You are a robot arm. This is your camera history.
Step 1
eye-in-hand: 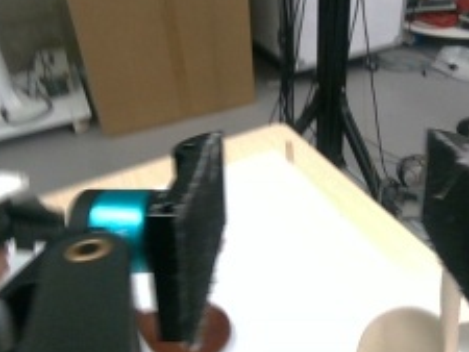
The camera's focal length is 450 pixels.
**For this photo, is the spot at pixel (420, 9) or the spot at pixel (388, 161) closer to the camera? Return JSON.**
{"estimate": "spot at pixel (388, 161)"}

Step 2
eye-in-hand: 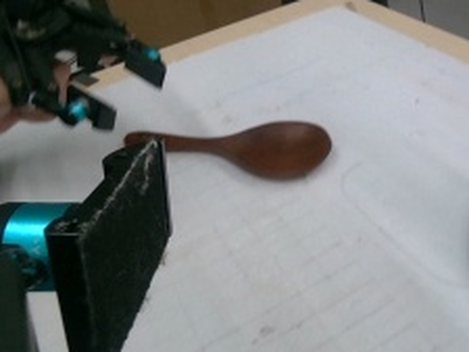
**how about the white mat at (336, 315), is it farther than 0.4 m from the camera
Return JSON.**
{"estimate": false}

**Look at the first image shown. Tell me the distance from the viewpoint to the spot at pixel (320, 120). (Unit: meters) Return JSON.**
{"estimate_m": 1.60}

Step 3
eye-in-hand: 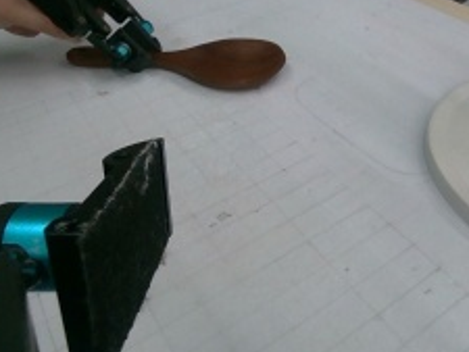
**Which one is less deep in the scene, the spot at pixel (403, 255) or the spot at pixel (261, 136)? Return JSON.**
{"estimate": "spot at pixel (403, 255)"}

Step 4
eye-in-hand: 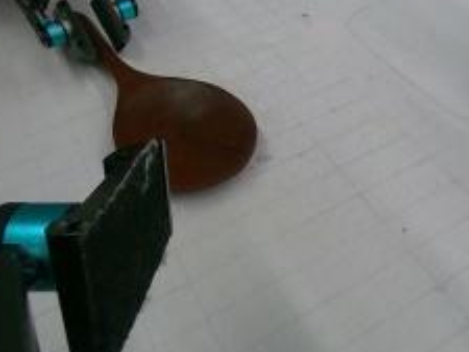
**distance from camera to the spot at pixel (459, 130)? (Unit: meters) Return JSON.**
{"estimate_m": 0.25}

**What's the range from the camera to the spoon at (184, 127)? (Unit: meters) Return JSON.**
{"estimate_m": 0.26}

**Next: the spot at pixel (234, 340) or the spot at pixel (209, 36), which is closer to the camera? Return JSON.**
{"estimate": "spot at pixel (234, 340)"}

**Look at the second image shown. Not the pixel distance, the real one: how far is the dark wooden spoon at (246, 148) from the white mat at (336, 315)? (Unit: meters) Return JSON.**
{"estimate_m": 0.18}

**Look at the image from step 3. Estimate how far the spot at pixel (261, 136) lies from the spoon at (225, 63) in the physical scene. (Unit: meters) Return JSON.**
{"estimate_m": 0.11}

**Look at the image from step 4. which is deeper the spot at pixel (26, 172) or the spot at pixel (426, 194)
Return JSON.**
{"estimate": "spot at pixel (26, 172)"}

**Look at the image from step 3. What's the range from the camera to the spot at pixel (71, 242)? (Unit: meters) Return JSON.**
{"estimate_m": 0.07}

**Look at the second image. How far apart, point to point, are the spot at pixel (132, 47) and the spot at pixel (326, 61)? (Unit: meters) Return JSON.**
{"estimate_m": 0.25}

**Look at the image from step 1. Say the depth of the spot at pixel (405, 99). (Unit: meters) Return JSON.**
{"estimate_m": 2.18}

